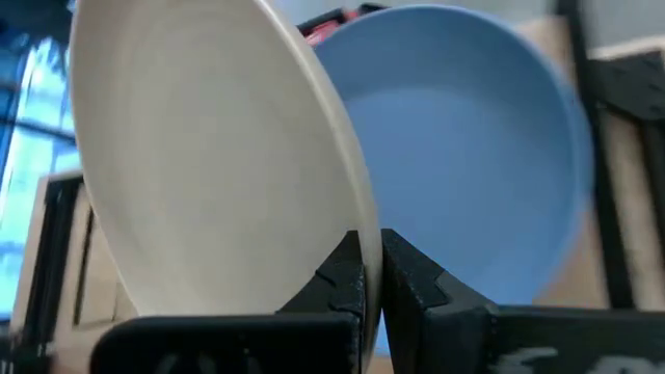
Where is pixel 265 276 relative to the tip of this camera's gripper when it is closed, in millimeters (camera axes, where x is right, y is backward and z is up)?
(-44, -45, -22)

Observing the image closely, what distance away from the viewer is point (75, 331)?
2.003 ft

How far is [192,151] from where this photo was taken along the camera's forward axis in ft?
0.559

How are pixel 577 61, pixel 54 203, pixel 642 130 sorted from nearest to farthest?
pixel 642 130, pixel 577 61, pixel 54 203

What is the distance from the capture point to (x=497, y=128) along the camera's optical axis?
0.647ft

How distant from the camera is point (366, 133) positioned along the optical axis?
24.3cm

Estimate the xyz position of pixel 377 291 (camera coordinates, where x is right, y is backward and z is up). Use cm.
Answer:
(1.0, -8.9, -2.7)

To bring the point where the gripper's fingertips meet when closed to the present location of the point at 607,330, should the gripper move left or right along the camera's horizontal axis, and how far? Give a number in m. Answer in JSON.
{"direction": "right", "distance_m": 0.018}

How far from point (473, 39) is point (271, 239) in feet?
0.521

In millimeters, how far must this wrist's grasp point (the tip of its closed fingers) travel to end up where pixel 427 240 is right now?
111

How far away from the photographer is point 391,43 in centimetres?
22.1

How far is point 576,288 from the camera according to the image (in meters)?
0.283

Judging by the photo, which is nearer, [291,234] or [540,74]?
[291,234]

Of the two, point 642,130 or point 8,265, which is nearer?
point 642,130

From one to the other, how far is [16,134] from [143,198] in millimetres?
3336

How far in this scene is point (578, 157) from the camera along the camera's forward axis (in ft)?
0.515

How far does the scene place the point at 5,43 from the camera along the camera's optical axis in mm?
2543

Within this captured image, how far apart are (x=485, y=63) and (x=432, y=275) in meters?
0.166

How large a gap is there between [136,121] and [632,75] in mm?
379

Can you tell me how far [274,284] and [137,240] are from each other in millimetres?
104

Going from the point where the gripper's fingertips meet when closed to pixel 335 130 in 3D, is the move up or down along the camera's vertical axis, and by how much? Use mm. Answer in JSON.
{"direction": "up", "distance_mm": 33}

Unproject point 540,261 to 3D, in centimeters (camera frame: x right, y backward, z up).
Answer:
(9.7, -16.1, -3.5)

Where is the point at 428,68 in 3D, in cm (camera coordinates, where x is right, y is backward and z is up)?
(5.9, -22.1, 7.9)

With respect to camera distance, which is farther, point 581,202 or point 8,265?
point 8,265

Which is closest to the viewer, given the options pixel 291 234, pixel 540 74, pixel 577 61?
pixel 291 234

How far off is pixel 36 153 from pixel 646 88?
138.75 inches

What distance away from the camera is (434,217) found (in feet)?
0.691
